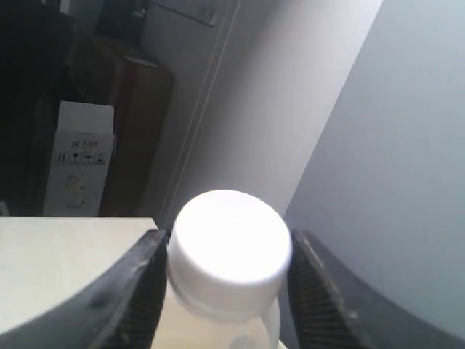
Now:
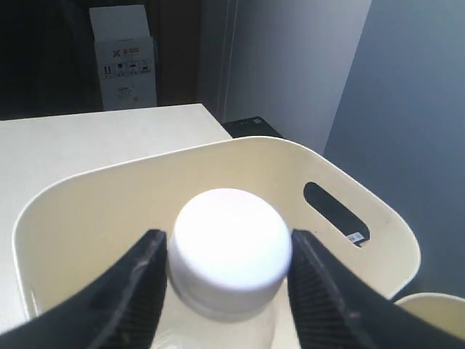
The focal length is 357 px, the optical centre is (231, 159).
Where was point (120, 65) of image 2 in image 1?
[75, 155]
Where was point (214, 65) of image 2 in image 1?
[167, 168]
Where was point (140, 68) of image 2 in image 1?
[95, 160]
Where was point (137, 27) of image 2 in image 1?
[102, 125]
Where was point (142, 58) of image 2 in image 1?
[99, 151]
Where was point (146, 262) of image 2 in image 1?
on the gripper
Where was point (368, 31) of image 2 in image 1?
[304, 180]
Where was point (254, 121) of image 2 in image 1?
hidden
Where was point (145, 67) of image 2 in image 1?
[100, 159]
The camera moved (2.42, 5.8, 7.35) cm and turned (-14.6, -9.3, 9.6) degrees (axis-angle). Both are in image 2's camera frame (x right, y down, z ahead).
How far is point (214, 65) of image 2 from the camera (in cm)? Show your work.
Same point in image 1: (167, 168)
Lens distortion: small
With the camera's turn undone = (167, 168) rotated by (14.6, 9.3, -9.6) degrees = (220, 82)
Parallax in y = 82 - 65 = 17 px
Pixels from centre = 82 - 159 = -77 px
Depth = (focal length * move down - pixels from centre * move ahead) / parallax = (357 * 5.8 - (-77) * 7.35) / 17 = (2070.6 - (-565.95)) / 17 = 2636.55 / 17 = 155.1 cm
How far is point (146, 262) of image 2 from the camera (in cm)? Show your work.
Same point in image 1: it moves with the camera, so can't triangulate
Depth ~ 9.3 cm
